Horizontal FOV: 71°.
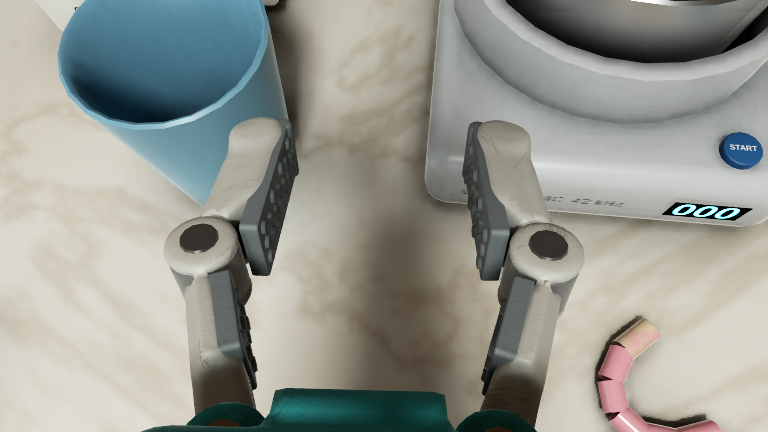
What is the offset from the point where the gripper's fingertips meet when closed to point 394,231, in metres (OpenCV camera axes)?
(0.007, 0.018, 0.176)

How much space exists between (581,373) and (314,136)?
19.5 cm

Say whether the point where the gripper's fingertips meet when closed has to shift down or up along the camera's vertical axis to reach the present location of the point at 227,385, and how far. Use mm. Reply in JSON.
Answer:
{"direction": "down", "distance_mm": 35}

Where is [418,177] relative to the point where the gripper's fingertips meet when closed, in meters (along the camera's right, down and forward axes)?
(0.021, -0.012, 0.187)

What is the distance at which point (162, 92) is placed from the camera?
11.14 inches

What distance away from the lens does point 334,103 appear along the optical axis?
32.8 centimetres

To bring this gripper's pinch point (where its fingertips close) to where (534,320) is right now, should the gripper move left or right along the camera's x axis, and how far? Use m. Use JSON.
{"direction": "right", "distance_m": 0.025}

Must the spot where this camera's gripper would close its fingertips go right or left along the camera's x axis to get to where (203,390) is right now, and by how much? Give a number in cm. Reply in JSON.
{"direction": "left", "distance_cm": 2.6}

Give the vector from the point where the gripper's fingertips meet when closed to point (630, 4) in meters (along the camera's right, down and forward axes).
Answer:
(0.098, -0.073, 0.091)

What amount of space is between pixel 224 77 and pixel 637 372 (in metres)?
0.264

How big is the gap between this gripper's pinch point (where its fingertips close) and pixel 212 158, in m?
0.137

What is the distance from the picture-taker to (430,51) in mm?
340

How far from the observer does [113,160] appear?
0.318 meters

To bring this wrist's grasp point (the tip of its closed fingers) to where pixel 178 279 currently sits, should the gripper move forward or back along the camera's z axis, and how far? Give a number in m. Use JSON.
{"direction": "back", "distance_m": 0.025}

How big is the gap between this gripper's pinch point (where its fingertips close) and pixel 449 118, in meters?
0.153

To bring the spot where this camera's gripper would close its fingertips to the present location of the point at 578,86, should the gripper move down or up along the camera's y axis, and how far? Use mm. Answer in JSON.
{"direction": "up", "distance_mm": 49}

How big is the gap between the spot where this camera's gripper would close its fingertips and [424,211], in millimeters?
181

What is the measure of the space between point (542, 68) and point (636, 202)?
0.083 metres

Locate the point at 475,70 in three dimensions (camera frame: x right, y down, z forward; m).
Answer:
(0.047, -0.074, 0.273)

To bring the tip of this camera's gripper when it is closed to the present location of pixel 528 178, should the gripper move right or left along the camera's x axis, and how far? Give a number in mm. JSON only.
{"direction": "right", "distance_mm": 30}
